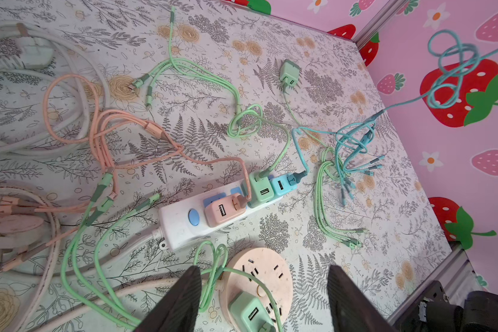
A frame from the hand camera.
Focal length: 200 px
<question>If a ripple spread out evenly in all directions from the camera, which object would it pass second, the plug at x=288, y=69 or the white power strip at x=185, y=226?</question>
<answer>the plug</answer>
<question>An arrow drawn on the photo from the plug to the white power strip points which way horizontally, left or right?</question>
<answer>left</answer>
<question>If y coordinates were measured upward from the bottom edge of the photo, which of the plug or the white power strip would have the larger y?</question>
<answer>the plug</answer>
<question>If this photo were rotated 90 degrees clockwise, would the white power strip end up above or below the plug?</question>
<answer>above</answer>
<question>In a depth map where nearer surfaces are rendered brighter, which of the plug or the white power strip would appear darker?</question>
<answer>the plug</answer>
